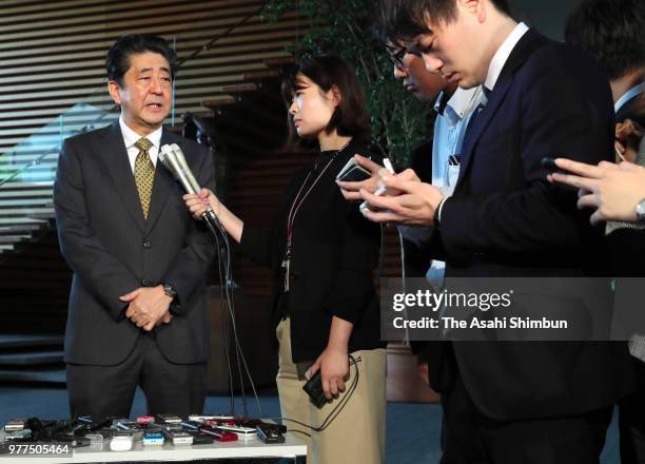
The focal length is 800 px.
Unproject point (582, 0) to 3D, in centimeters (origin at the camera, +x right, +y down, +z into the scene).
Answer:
(64, -57, 197)

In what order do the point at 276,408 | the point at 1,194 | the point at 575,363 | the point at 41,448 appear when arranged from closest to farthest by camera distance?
the point at 575,363 < the point at 41,448 < the point at 276,408 < the point at 1,194

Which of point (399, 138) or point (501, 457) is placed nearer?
point (501, 457)

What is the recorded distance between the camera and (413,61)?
2.15 meters

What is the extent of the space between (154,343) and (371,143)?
489 cm

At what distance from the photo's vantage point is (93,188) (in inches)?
100

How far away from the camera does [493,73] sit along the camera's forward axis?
142cm

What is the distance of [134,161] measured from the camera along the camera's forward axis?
104 inches

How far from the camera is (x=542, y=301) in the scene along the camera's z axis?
4.21ft

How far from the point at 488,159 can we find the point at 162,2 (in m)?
10.1

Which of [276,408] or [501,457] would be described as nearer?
[501,457]

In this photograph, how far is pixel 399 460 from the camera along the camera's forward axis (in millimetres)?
4285

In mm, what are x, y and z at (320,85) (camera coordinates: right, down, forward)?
(-5, -451, 2461)

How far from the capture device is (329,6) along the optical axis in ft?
22.1

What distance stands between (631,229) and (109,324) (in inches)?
61.3

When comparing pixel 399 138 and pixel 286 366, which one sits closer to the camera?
pixel 286 366

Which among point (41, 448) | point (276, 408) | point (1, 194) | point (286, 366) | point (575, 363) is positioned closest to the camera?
point (575, 363)

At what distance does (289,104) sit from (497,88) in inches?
49.6

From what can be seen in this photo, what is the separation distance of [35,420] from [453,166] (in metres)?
1.14

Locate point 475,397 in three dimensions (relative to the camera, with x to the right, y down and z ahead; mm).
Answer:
(252, 271, 1309)

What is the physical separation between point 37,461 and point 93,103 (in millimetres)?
8370

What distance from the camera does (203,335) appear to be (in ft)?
8.41

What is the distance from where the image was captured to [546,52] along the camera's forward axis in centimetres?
134
